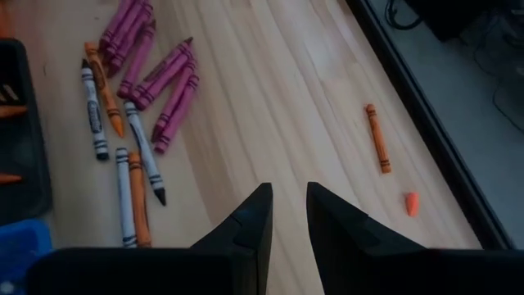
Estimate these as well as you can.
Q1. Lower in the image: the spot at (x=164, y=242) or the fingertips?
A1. The spot at (x=164, y=242).

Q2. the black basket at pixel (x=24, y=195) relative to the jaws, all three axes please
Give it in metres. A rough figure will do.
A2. Left 0.17 m, down 0.03 m, forward 0.06 m.

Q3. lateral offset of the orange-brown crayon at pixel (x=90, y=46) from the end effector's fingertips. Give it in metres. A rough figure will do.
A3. Left 0.16 m.

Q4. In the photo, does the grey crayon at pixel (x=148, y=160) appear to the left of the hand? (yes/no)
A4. Yes.

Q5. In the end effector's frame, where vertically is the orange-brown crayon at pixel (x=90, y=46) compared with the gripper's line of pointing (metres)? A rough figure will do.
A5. Up 0.06 m.

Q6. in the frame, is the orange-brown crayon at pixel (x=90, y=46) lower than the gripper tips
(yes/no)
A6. No.

